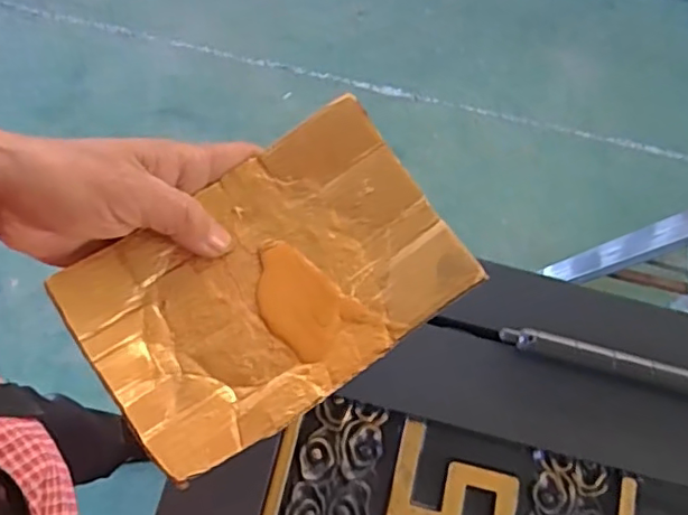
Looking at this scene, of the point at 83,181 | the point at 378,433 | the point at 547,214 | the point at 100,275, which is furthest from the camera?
the point at 547,214

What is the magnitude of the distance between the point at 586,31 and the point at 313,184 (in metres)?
1.403

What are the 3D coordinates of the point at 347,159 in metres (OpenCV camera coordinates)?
(0.002, -0.048, 0.319)

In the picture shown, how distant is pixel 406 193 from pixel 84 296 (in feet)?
0.508

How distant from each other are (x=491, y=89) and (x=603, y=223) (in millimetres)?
382

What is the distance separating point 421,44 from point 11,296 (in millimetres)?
1007

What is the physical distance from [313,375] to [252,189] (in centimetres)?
9.3

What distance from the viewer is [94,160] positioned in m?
0.270

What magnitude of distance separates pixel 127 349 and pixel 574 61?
4.684 ft

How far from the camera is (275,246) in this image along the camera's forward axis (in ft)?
1.023

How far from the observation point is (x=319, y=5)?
4.940 ft

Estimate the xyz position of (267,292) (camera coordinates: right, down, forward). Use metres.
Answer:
(-0.036, 0.017, 0.307)

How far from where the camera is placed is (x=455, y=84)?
146.3 centimetres

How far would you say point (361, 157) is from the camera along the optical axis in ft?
1.045

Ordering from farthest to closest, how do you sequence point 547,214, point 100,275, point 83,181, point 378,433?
point 547,214
point 378,433
point 100,275
point 83,181

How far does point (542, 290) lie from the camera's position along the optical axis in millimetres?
513

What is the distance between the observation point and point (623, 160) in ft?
4.549

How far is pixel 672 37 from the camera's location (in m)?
1.519

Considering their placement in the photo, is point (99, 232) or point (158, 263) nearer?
point (99, 232)

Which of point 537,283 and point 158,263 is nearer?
point 158,263

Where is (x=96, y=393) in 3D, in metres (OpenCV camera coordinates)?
(-0.462, 0.254, 1.224)

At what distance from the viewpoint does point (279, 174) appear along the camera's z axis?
12.48 inches
